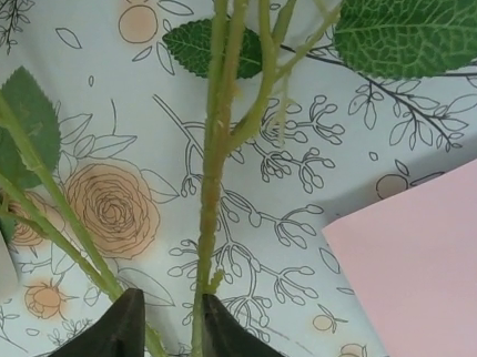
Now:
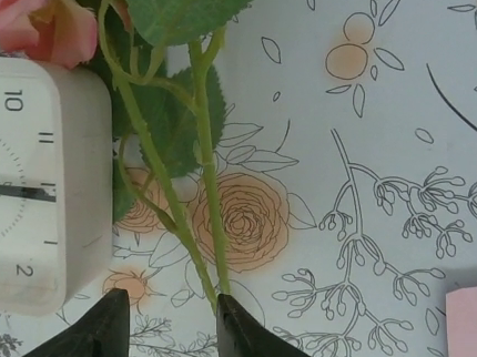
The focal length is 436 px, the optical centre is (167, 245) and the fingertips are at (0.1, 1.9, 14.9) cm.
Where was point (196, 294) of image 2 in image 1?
[101, 290]
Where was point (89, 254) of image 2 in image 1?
out of view
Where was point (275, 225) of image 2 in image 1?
[142, 205]
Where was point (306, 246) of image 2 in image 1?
[178, 217]
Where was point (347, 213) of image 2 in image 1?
[202, 173]
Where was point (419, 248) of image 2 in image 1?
[286, 188]
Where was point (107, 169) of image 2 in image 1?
out of view
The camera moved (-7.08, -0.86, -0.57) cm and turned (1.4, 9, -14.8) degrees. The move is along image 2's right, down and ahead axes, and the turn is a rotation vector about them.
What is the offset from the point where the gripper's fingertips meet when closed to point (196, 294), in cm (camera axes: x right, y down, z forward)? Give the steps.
In image 1: (101, 290)
Lens distortion: small
Corrected for the turn = (101, 290) rotated by (-1.4, -9, 14.8) degrees = (18, 274)
Shift in x = 18 - 196 = -178 px
Pixels from centre = 18 - 167 = -149 px
Depth = (focal length * move right - pixels from centre * move ahead) / shift = (436 * (-7.08) - (-149) * (-0.57)) / (-178) = (-3086.88 - 84.93) / (-178) = -3171.81 / (-178) = 17.8 cm
Right of the camera = (x - centre x) * depth / focal length = (196 - 167) * 17.8 / 436 = 1.2 cm
Down from the camera = (y - centre y) * depth / focal length = (294 - 245) * 17.8 / 436 = 2.0 cm
Offset = (right, down, depth) - fingertips = (1.2, 2.0, 17.8) - (0.1, 1.9, 14.9) = (1.1, 0.1, 2.9) cm
If I closed now, would that point be between the fingertips? no
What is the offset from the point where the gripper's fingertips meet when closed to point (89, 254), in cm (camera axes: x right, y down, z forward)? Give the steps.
In image 1: out of view, so can't triangulate
Depth ~ 15.7 cm
Right of the camera = (x - centre x) * depth / focal length = (89 - 167) * 15.7 / 436 = -2.8 cm
Down from the camera = (y - centre y) * depth / focal length = (254 - 245) * 15.7 / 436 = 0.3 cm
Offset = (right, down, depth) - fingertips = (-2.8, 0.3, 15.7) - (0.1, 1.9, 14.9) = (-2.9, -1.6, 0.8) cm
If I closed now, would that point be between the fingertips? no
